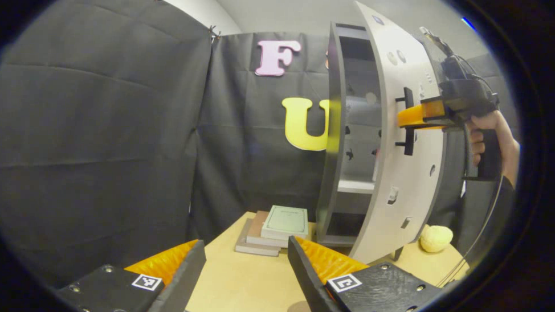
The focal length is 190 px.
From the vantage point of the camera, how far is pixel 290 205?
1.010 metres

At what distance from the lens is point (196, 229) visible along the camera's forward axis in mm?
1053

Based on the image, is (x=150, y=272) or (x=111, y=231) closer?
(x=150, y=272)

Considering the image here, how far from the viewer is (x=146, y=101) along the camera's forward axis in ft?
2.054

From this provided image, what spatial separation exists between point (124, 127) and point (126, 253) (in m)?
0.695

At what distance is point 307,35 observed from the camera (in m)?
0.956

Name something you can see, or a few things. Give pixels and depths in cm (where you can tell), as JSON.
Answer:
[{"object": "cabinet", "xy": [339, 131], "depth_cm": 49.2}, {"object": "worktop", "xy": [248, 291]}, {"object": "coaster", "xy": [301, 311]}]

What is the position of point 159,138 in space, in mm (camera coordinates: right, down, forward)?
(-560, -97, 731)

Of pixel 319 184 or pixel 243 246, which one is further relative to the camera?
pixel 319 184

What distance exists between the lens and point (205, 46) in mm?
943

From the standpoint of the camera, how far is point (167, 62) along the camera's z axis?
0.686 meters

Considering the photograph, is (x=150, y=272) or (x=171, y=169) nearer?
(x=150, y=272)

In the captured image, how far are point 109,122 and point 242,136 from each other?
704mm

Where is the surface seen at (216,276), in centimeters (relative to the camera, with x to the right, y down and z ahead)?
(-17.9, 45.6, 45.1)

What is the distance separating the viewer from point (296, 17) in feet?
5.956

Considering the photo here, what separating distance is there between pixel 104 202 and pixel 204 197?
24.54 inches

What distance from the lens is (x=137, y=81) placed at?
0.555 meters

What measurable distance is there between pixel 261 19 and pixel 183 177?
2613 mm
